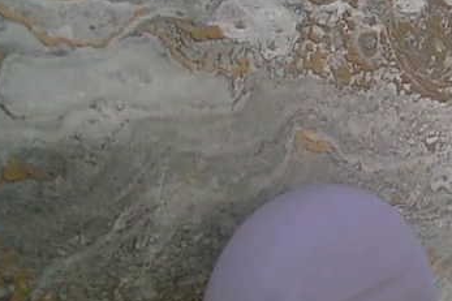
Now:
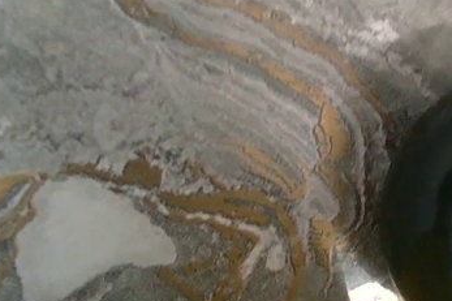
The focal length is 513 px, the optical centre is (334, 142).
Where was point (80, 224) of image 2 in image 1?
out of view
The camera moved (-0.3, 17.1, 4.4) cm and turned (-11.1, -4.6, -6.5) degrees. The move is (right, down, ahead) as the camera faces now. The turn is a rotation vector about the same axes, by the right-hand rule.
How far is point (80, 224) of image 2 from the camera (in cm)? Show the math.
Same point in image 1: out of view, so can't triangulate
Estimated depth ≈ 7.6 cm
